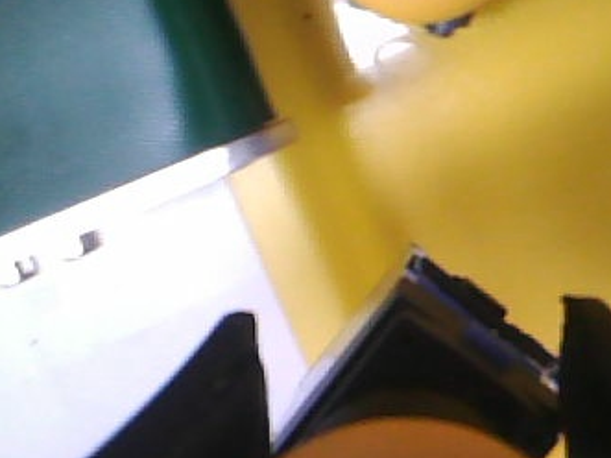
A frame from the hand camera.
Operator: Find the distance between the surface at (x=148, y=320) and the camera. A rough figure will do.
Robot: 25 centimetres.
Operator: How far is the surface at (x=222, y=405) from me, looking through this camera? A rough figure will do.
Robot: 9 centimetres.
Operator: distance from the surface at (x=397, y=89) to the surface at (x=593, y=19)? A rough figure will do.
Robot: 5 centimetres.
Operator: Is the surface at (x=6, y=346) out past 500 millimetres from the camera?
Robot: Nope.
